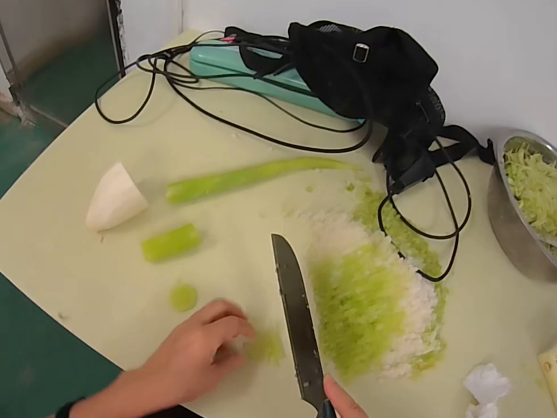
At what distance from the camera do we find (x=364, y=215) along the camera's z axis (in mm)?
458

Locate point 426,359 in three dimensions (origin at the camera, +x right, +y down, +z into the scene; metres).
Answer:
(0.179, 0.174, 0.360)

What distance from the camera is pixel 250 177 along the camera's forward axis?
0.459 meters

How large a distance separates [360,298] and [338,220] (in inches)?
4.16

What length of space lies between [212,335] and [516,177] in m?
0.525

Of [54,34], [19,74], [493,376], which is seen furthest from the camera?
[19,74]

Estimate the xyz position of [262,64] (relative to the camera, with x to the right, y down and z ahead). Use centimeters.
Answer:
(-2.3, -23.4, 53.0)

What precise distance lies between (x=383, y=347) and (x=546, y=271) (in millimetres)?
304

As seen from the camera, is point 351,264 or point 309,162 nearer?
point 351,264

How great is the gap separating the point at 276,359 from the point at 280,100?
1.349 ft

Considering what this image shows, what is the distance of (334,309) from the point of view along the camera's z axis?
1.219ft

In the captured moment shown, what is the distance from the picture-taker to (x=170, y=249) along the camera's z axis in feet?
1.201

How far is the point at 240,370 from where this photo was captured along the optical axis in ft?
1.103

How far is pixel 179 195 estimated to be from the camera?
1.357ft

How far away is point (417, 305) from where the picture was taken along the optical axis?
35.7 centimetres

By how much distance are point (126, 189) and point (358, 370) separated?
0.328m

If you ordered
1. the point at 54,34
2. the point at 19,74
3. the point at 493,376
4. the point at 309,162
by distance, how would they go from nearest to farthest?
1. the point at 493,376
2. the point at 309,162
3. the point at 54,34
4. the point at 19,74

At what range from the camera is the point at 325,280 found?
39.2cm

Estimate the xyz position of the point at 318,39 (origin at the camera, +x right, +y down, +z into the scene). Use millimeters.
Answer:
(49, -195, 367)

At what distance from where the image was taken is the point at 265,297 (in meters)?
0.382

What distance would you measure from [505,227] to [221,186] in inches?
16.18

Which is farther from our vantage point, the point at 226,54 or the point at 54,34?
the point at 54,34

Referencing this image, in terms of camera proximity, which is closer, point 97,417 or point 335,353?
point 97,417
